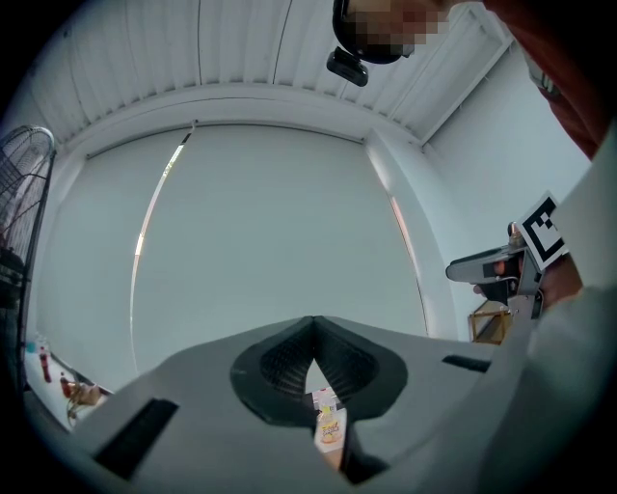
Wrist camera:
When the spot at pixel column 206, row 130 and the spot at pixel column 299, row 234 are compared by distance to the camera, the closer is the spot at pixel column 299, row 234.
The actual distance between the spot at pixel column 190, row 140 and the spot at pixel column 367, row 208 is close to 156.0 cm.
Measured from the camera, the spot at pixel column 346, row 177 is 109.9 cm away.
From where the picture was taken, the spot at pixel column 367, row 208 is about 102.4 cm away.
